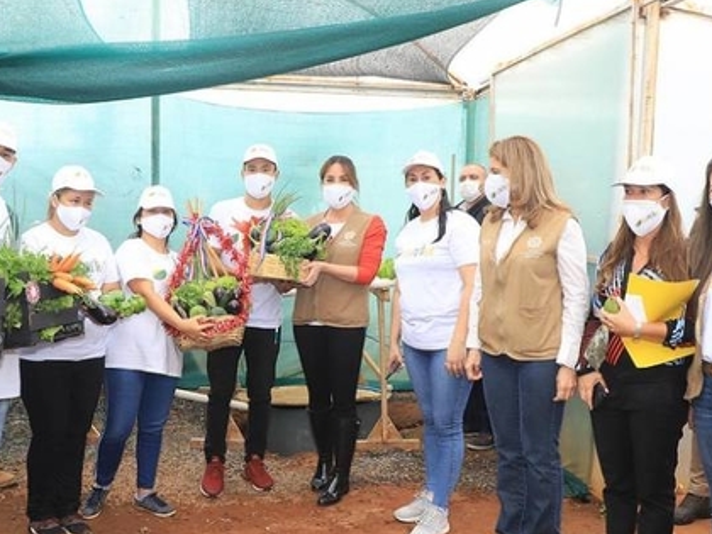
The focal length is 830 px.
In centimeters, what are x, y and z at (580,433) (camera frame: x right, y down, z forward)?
(122, 91, 463)

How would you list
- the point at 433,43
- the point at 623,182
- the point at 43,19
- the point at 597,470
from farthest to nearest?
the point at 433,43, the point at 597,470, the point at 43,19, the point at 623,182

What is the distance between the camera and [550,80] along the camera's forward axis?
5167mm

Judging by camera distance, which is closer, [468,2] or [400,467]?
[468,2]

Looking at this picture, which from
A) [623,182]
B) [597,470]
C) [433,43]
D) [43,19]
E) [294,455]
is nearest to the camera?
[623,182]

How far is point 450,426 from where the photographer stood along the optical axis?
12.3 ft

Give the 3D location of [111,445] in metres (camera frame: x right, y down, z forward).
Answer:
(-1.14, 0.83, 3.83)

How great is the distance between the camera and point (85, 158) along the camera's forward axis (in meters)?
5.66

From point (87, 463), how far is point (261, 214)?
77.8 inches

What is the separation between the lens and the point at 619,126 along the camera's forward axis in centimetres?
438

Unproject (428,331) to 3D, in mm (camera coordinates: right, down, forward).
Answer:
(317, 286, 3718)

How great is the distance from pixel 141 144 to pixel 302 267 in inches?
101

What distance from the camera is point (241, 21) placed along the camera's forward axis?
378 cm

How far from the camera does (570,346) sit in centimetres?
305

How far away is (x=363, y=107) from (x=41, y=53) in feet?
11.7

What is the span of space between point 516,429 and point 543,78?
2.72 meters

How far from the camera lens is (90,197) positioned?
3463 millimetres

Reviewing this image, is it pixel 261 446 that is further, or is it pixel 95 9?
pixel 261 446

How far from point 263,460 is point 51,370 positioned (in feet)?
5.70

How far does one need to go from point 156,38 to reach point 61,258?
1.18 metres

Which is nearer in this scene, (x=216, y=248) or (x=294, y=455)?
(x=216, y=248)

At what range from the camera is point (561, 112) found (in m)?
5.02

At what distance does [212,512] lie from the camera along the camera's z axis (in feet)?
13.7
